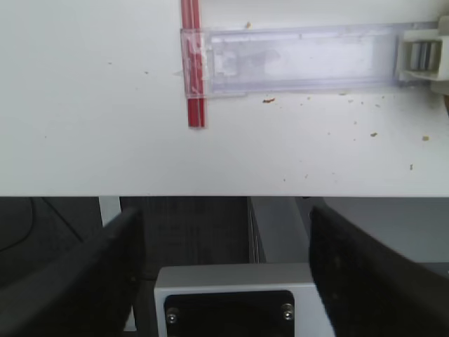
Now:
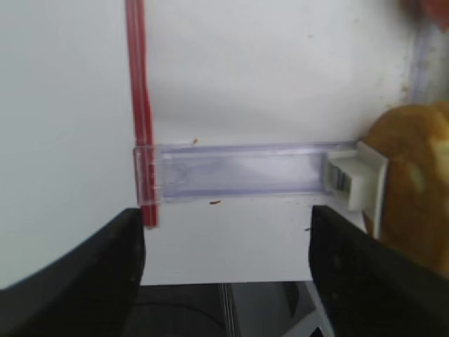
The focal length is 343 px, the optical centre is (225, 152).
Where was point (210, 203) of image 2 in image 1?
[263, 101]
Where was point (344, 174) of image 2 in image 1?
[429, 44]
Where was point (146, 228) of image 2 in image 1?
[193, 129]
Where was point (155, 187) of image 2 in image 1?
[203, 78]
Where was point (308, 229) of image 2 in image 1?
[375, 135]
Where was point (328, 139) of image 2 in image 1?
[404, 19]
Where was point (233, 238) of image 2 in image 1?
[286, 142]
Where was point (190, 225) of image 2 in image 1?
[239, 126]
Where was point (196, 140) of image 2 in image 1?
[248, 24]
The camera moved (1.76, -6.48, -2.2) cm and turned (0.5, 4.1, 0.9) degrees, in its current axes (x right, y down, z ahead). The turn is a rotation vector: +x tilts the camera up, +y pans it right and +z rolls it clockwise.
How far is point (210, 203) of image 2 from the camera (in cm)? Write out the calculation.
In image 1: (263, 101)
Lens distortion: small
Corrected for the turn = (263, 101) rotated by (-0.5, -4.1, -0.9) degrees = (238, 104)
Parallax in y = 104 − 203 = -99 px
Pixels from centre = 104 − 152 = -48 px
Depth = (focal length × move down − pixels from centre × move ahead) ÷ parallax = (343 × (-6.48) − (-48) × (-2.2)) ÷ (-99) = (-2222.64 − 105.6) ÷ (-99) = -2328.24 ÷ (-99) = 23.5 cm
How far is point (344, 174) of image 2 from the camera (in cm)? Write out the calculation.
In image 1: (429, 44)
Lens distortion: small
Corrected for the turn = (429, 44) rotated by (-0.5, -4.1, -0.9) degrees = (395, 48)
Parallax in y = 48 − 174 = -126 px
Pixels from centre = 48 − 152 = -104 px
Depth = (focal length × move down − pixels from centre × move ahead) ÷ parallax = (343 × (-6.48) − (-104) × (-2.2)) ÷ (-126) = (-2222.64 − 228.8) ÷ (-126) = -2451.44 ÷ (-126) = 19.5 cm
